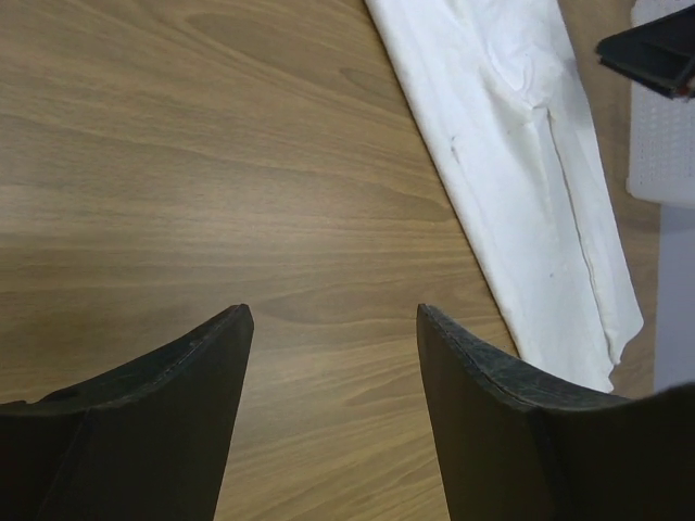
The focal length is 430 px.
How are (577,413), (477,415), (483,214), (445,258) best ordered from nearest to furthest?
(577,413), (477,415), (445,258), (483,214)

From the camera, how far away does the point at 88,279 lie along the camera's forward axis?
182 millimetres

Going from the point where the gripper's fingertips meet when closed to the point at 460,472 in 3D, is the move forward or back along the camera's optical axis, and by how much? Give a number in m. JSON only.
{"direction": "back", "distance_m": 0.052}

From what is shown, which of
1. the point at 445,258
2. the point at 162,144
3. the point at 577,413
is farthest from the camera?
the point at 445,258

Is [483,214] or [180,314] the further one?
[483,214]

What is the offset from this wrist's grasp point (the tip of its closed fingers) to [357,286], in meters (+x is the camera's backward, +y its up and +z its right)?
(-0.132, 0.003, 0.011)

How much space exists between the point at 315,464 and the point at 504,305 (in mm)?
225

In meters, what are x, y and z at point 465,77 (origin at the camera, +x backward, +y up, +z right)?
(-0.335, 0.150, 0.091)

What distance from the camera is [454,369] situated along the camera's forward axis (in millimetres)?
101

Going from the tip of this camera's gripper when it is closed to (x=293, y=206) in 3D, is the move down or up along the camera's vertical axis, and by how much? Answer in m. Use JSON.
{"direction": "up", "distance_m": 0.051}

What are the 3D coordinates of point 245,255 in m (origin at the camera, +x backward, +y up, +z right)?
(-0.230, 0.006, -0.057)

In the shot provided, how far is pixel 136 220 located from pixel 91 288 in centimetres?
3.5

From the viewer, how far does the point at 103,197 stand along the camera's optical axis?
0.18 meters

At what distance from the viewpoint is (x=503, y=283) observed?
39.0 cm

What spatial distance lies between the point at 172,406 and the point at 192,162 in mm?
154

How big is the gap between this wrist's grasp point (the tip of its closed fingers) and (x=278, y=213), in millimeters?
109

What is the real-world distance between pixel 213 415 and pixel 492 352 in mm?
72

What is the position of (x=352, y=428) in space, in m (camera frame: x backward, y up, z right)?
(-0.283, -0.108, 0.001)

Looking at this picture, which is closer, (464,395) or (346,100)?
(464,395)

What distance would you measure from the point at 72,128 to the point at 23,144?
1.9 cm

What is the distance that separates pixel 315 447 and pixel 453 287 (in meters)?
0.17

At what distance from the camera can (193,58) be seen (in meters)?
0.21

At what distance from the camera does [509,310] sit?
0.40 m

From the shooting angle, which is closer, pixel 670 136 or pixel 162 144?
pixel 162 144

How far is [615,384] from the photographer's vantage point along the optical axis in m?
0.60

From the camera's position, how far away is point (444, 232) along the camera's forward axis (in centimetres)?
33.8

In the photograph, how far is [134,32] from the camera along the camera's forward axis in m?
0.19
